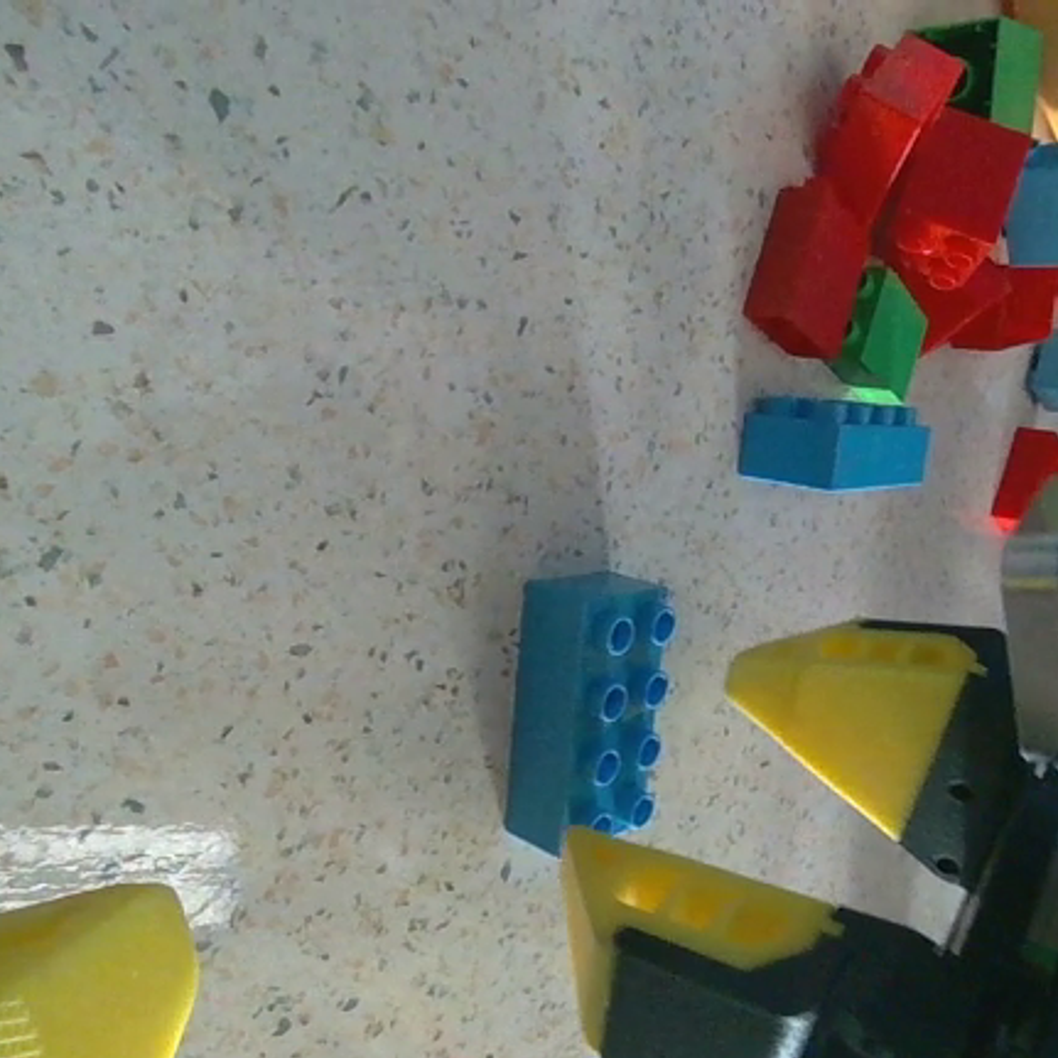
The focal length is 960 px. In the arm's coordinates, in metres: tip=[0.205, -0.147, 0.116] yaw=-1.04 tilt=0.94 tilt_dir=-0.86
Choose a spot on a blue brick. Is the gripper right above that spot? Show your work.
Blue brick: pixel (600, 627)
Going straight down, the gripper lands at: (134, 671)
Offset right in the picture ≈ 0.090 m
Offset up in the picture ≈ -0.015 m, after correcting for the viewing angle (in raw pixels, the point is above the landing spot)
Picture right, in the arm's axes = (cos(yaw), sin(yaw)) = (cos(-1.04), sin(-1.04)) = (0.506, -0.862)
Picture up, in the arm's axes = (-sin(yaw), cos(yaw)) = (0.862, 0.506)
Move = offset right × picture right + offset up × picture up = 0.090 × (0.506, -0.862) + (-0.015) × (0.862, 0.506) = (0.033, -0.085) m
Goal = tip + move = (0.205, -0.147) + (0.033, -0.085) = (0.238, -0.232) m
Distance to move = √(0.033² + (-0.085)²) = 0.091 m
Lined up (within 0.02 m)? 0.091 ≥ 0.02, so no
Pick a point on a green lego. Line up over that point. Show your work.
Green lego: pixel (1002, 50)
Going straight down, the gripper lands at: (134, 671)
Offset right in the picture ≈ 0.268 m
Offset up in the picture ≈ 0.126 m
Picture right, in the arm's axes = (cos(yaw), sin(yaw)) = (cos(-1.04), sin(-1.04)) = (0.506, -0.862)
Picture up, in the arm's axes = (-sin(yaw), cos(yaw)) = (0.862, 0.506)
Move = offset right × picture right + offset up × picture up = 0.268 × (0.506, -0.862) + 0.126 × (0.862, 0.506) = (0.244, -0.167) m
Goal = tip + move = (0.205, -0.147) + (0.244, -0.167) = (0.449, -0.314) m
Distance to move = √(0.244² + (-0.167)²) = 0.296 m
Lined up before the move (within 0.02 m)? 0.296 ≥ 0.02, so no
